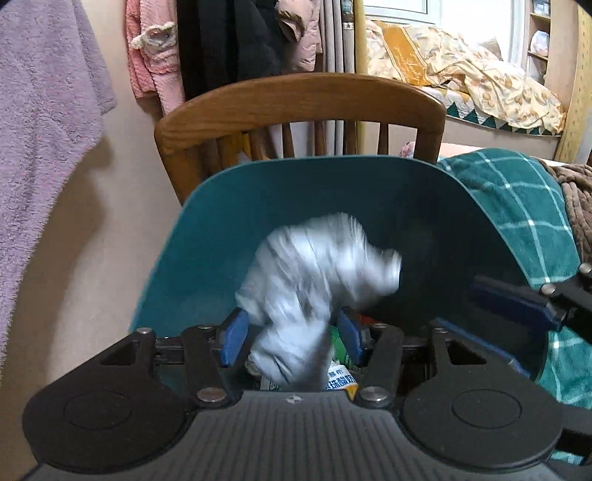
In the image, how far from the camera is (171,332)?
157mm

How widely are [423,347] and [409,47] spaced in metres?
1.67

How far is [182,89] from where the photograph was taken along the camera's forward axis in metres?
0.78

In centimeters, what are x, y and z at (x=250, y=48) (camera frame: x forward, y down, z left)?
(57.5, -50.6, 11.1)

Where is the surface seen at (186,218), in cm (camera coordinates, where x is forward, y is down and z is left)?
(19.2, -2.0, 7.8)

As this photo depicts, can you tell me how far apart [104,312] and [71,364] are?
0.20 meters

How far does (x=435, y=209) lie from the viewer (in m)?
0.22

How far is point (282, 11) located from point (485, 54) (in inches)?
61.72

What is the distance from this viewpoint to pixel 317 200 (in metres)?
0.26

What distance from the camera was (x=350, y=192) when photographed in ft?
0.83

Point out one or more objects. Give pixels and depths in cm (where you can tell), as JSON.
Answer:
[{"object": "bed", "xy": [481, 81], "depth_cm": 103.8}, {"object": "teal checked blanket", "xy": [518, 207], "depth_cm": 35.1}, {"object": "wooden chair", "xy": [296, 100], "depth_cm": 37.0}, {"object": "crumpled white paper wad", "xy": [318, 274]}, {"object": "teal trash bin", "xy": [222, 222], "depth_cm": 23.7}, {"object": "purple towel", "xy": [41, 130]}]

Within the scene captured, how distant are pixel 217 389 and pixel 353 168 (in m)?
0.22

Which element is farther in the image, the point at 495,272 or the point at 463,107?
the point at 463,107

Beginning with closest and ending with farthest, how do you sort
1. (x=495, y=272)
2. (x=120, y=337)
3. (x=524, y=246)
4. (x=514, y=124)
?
(x=495, y=272) < (x=524, y=246) < (x=120, y=337) < (x=514, y=124)

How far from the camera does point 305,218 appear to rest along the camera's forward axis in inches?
10.58

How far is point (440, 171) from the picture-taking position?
0.673 ft

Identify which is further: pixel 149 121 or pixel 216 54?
pixel 149 121

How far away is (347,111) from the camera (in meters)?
0.38
